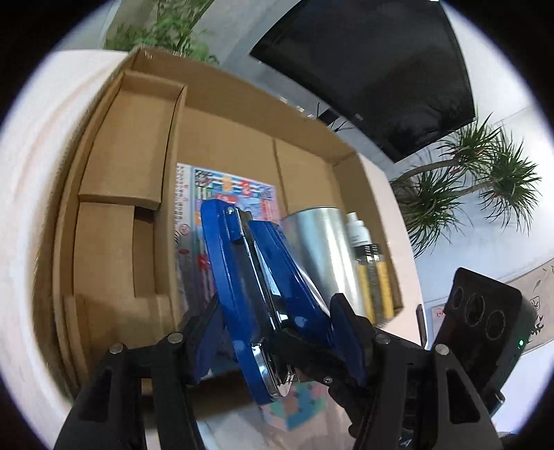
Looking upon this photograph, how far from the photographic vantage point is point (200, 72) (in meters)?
0.179

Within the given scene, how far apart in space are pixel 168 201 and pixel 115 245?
4.7 cm

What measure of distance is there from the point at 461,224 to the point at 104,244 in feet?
5.380

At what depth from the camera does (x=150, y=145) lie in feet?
0.454

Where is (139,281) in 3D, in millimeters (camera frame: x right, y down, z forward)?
(-96, 31, 122)

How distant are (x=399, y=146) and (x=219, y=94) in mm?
994

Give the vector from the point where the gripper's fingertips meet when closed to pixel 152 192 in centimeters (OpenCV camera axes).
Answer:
(-8.9, -6.6, 0.0)

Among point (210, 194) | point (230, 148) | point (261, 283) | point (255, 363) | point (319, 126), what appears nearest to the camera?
point (255, 363)

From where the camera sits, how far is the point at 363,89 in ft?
1.939

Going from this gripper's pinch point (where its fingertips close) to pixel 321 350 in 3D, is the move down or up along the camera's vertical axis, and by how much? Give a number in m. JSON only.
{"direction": "down", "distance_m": 0.024}

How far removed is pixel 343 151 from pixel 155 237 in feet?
1.209

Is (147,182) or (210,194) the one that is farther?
(210,194)

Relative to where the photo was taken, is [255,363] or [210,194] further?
[210,194]

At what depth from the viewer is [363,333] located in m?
0.077

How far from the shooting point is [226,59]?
0.600 meters

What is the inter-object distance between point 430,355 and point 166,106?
0.265 meters

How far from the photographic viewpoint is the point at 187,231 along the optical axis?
149 mm

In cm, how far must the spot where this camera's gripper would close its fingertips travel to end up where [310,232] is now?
9.3

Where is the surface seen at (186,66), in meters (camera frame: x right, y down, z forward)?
(-0.104, -0.192, 0.166)

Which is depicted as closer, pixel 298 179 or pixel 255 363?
pixel 255 363

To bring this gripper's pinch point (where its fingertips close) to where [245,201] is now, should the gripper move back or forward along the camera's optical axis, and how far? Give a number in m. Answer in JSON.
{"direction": "forward", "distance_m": 0.065}

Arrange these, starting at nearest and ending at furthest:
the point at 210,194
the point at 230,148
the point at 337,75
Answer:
the point at 210,194, the point at 230,148, the point at 337,75

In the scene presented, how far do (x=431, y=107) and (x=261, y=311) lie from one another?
1.047 m

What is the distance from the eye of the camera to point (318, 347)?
0.100 metres

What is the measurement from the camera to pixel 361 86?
57.6 cm

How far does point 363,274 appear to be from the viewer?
8.97 inches

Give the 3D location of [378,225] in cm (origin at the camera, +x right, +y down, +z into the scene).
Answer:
(17.9, -2.1, 35.1)
